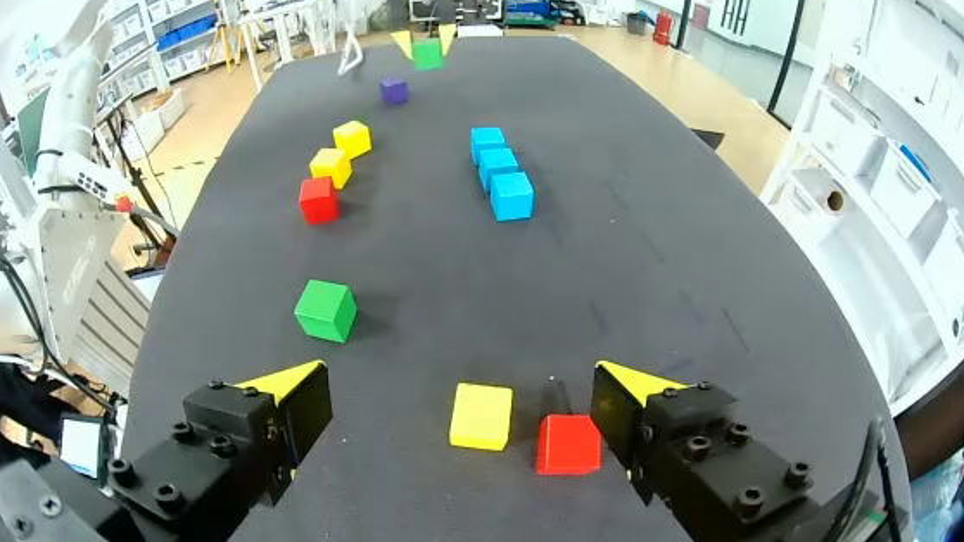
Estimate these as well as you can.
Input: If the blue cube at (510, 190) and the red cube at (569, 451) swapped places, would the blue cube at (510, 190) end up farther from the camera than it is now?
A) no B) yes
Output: A
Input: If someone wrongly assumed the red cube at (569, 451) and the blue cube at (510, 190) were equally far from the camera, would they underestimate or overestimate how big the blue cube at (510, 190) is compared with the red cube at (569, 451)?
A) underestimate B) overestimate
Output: A
